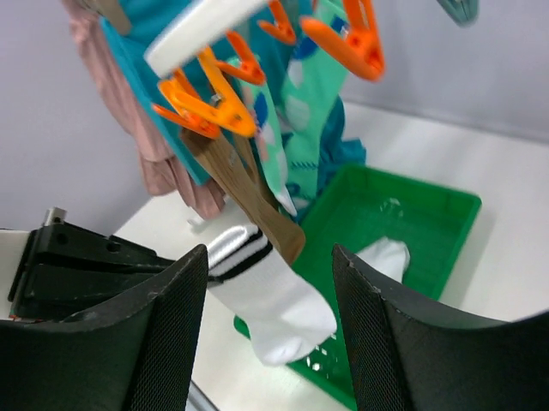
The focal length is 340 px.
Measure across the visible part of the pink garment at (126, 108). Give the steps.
True span ≈ 28.8 cm
Endpoints: (70, 29), (204, 217)
Apparent span = sqrt((204 - 70)^2 + (217 - 29)^2) = 231 px
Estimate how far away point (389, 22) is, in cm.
67.1
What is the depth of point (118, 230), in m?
0.817
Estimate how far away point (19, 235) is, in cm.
21.0
